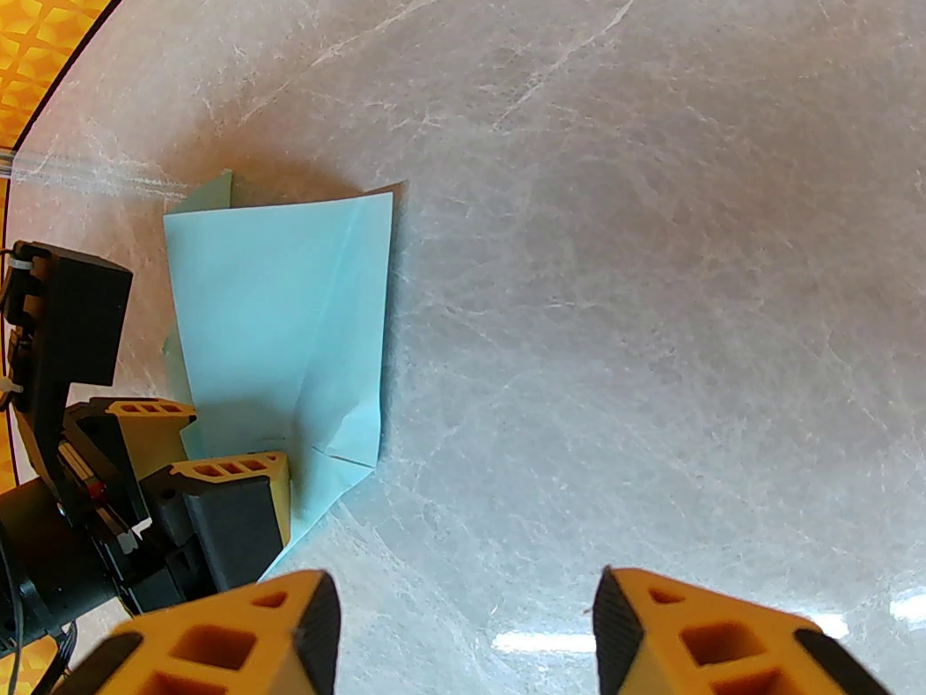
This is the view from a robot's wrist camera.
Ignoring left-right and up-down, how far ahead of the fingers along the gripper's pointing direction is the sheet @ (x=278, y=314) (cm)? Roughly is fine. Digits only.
16
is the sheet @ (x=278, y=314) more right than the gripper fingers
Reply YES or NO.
NO
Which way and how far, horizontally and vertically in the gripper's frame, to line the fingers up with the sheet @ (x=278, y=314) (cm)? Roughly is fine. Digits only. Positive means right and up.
(-8, -4)
